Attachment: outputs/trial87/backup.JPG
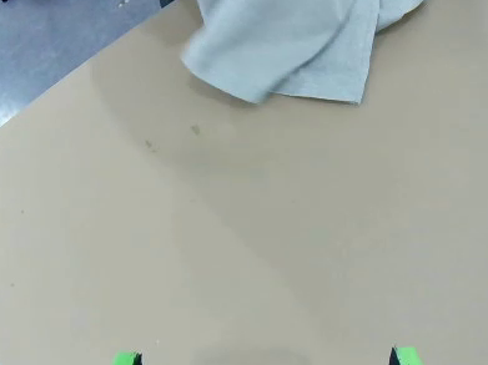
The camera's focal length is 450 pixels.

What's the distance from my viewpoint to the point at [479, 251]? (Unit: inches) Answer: 15.7 inches
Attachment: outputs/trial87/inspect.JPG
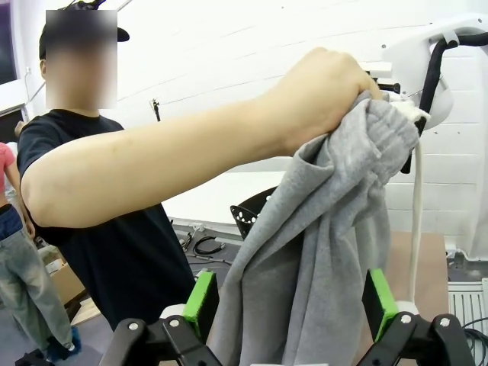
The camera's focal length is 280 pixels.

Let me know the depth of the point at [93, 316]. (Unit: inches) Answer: 74.5 inches
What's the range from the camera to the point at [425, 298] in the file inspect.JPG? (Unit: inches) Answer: 19.6 inches
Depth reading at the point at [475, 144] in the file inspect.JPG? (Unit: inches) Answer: 48.3 inches
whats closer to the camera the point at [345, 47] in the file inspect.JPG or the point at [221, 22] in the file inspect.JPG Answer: The point at [345, 47] in the file inspect.JPG
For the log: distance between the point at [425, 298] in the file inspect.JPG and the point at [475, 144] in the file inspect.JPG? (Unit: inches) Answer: 51.8 inches
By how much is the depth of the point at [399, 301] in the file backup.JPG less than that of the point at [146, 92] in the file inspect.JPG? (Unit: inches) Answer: 79.2 inches
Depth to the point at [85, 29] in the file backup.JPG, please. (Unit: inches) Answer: 68.4 inches
